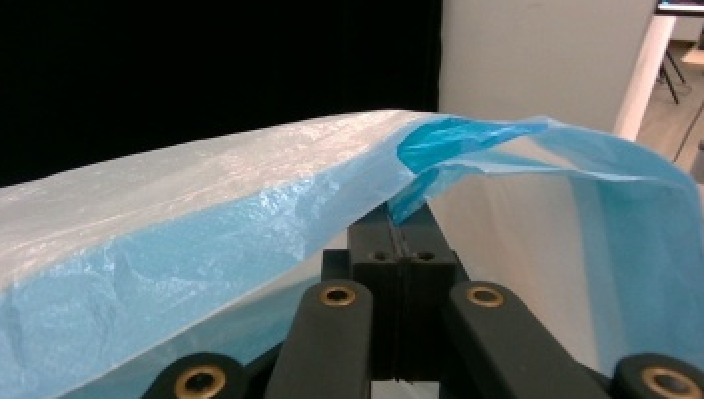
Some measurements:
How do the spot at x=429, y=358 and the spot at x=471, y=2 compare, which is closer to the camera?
The spot at x=429, y=358 is closest.
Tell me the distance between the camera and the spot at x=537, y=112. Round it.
It's 1.7 metres away.
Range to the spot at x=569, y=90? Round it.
It's roughly 1.6 metres from the lens.
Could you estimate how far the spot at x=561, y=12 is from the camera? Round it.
Looks like 1.5 metres.
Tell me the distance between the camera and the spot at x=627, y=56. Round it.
Estimated at 1.5 metres.
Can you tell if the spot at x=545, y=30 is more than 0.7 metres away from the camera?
yes
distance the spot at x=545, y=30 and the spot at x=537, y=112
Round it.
~0.3 metres
